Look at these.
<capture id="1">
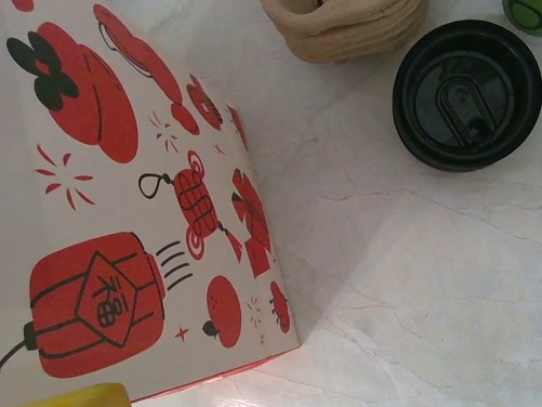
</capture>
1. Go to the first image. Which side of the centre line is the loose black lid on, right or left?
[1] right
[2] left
1
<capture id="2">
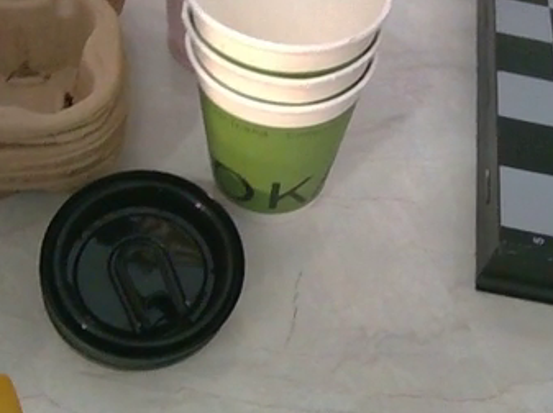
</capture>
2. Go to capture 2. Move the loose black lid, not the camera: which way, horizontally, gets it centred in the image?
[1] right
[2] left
1
